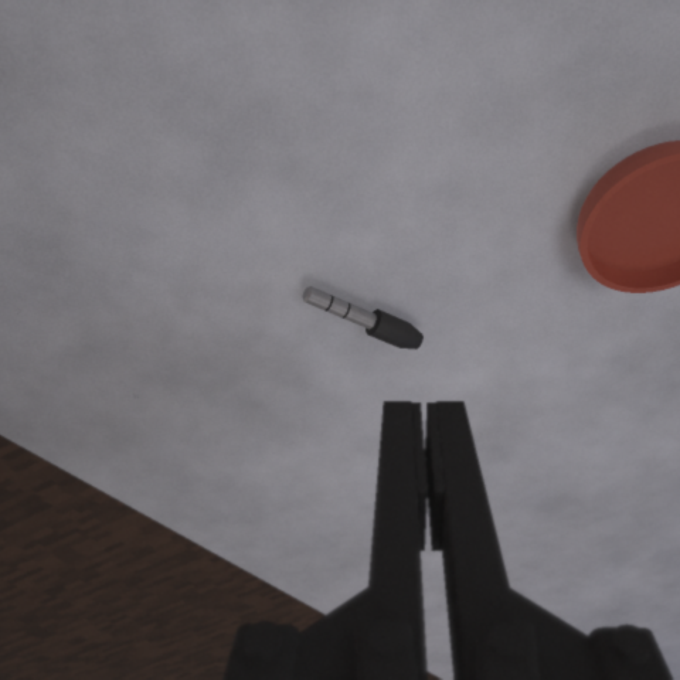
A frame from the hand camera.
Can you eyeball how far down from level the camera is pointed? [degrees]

Roughly 44°

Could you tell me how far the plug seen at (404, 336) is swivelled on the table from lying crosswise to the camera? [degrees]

Roughly 32°

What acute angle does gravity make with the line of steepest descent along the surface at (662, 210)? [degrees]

Roughly 90°

